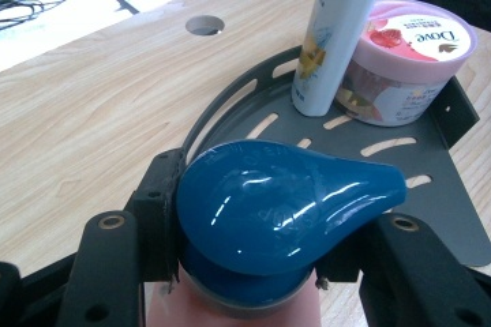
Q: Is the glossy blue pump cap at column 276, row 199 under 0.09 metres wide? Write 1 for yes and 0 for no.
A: 1
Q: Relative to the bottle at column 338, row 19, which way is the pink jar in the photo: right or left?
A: right
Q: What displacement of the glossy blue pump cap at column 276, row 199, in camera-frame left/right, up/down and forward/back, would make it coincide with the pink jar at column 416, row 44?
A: right by 0.142 metres; up by 0.101 metres; forward by 0.156 metres
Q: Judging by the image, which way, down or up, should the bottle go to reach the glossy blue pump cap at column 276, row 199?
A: down
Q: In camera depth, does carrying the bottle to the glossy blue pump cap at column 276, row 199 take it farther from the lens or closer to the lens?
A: closer
